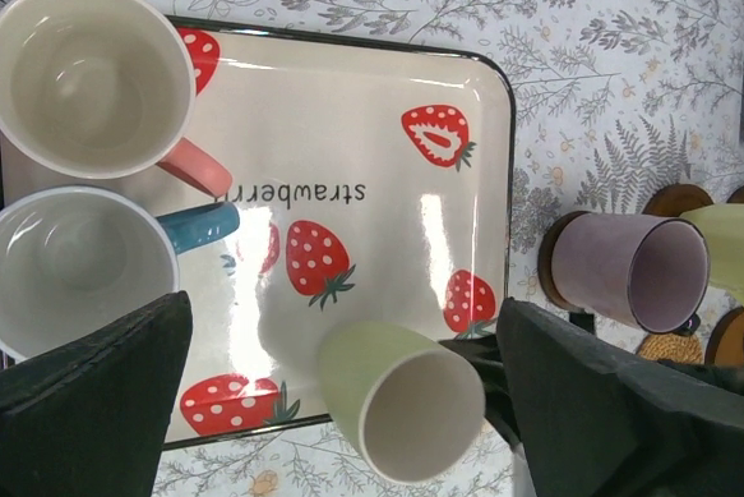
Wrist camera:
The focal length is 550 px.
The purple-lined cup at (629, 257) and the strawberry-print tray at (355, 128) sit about 21.9 centimeters from each other.
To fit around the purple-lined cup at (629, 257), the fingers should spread 8.2 centimeters.
